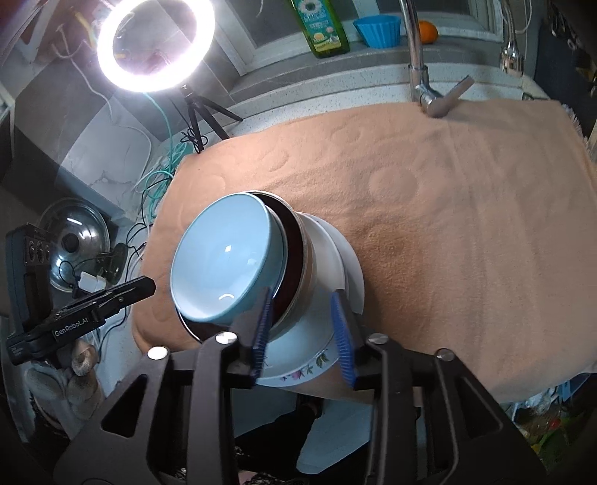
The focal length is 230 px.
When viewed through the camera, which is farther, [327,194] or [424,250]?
[327,194]

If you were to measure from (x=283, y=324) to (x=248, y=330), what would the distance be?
0.07 meters

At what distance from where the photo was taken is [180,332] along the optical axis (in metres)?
0.31

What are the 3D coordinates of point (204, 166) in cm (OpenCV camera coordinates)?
(-21.0, -15.5, 46.0)

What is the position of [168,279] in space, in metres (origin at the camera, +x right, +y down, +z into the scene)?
(-0.236, 0.078, 0.360)

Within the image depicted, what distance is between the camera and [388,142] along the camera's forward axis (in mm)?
298

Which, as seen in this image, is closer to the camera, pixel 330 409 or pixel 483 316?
pixel 483 316

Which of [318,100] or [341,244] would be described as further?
[318,100]

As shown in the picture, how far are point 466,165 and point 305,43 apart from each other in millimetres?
505

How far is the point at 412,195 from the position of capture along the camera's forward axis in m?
0.25

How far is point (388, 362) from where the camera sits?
6.4 centimetres

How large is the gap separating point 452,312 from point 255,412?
108.8 cm

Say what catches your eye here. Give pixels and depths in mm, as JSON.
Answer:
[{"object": "floral plate", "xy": [297, 365], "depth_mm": 173}]

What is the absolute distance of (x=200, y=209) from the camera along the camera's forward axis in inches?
15.55

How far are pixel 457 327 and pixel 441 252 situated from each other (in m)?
0.08

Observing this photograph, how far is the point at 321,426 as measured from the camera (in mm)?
797

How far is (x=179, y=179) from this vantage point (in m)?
0.48

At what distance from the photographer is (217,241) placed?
0.19m
